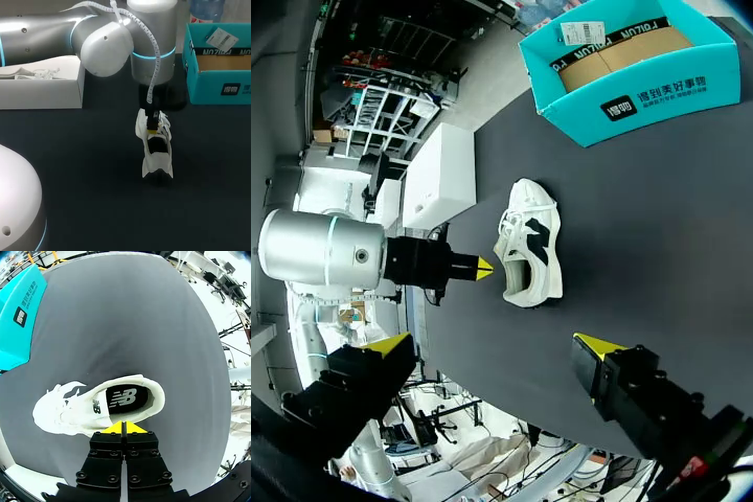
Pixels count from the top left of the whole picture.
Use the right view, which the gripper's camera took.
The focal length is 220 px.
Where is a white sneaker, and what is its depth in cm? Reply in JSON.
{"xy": [532, 256], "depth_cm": 41.7}
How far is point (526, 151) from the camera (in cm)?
54.1
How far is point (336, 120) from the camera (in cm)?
248.8
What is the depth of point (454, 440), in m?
2.381
